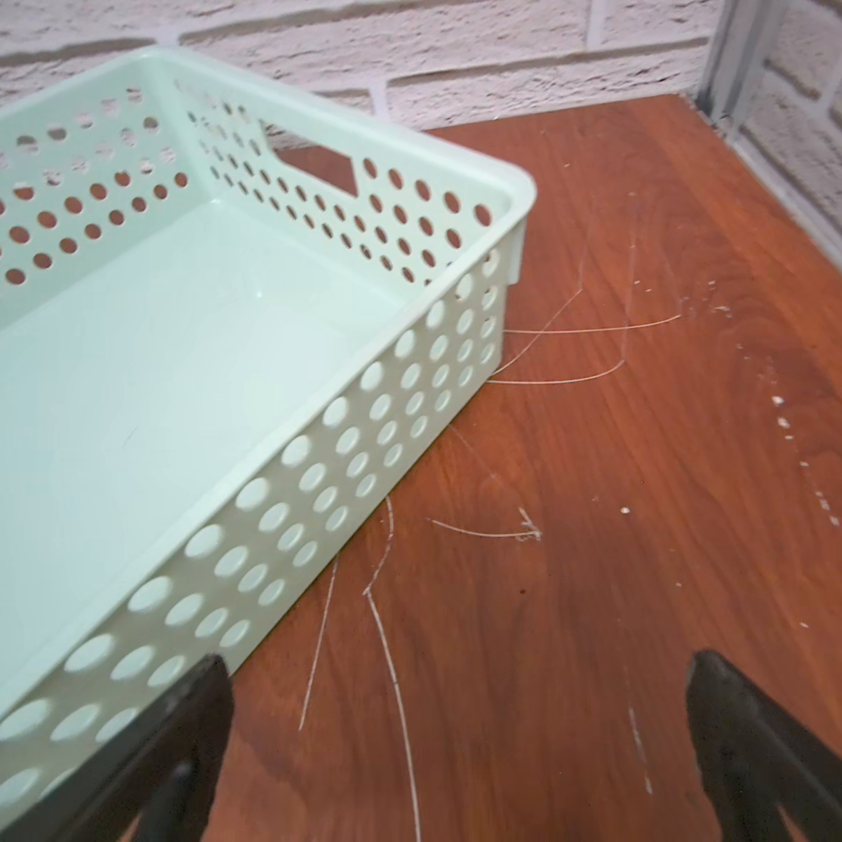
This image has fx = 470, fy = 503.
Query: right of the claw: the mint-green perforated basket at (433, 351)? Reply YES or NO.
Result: NO
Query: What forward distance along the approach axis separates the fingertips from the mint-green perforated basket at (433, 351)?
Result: 0.089 m
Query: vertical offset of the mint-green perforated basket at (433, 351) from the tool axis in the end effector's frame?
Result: 0.035 m up
